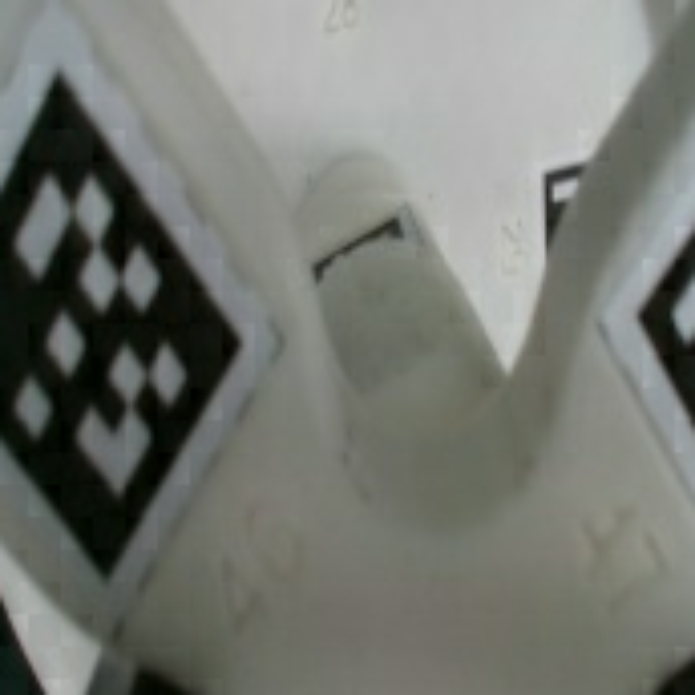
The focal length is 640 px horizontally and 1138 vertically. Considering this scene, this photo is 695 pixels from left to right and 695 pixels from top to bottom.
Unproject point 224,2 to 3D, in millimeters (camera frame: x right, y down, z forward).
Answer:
(-31, -49, 163)

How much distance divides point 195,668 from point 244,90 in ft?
0.374

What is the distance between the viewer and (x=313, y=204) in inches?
6.43

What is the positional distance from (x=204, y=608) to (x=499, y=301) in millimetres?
130

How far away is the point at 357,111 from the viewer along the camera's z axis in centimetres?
16.9

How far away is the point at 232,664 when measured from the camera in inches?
2.70

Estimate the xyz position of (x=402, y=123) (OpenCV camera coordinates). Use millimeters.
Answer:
(15, -34, 170)

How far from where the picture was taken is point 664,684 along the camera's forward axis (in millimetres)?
68

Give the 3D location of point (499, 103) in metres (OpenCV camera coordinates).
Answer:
(0.041, -0.037, 0.170)

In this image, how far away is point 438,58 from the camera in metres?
0.168

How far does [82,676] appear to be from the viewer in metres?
0.182

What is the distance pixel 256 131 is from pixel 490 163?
64 mm

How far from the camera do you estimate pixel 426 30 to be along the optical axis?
0.166 meters

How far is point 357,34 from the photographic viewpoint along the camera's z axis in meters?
0.166

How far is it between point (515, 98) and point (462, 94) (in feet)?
0.048

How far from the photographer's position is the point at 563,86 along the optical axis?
0.558 ft

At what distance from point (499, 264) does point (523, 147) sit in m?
0.020
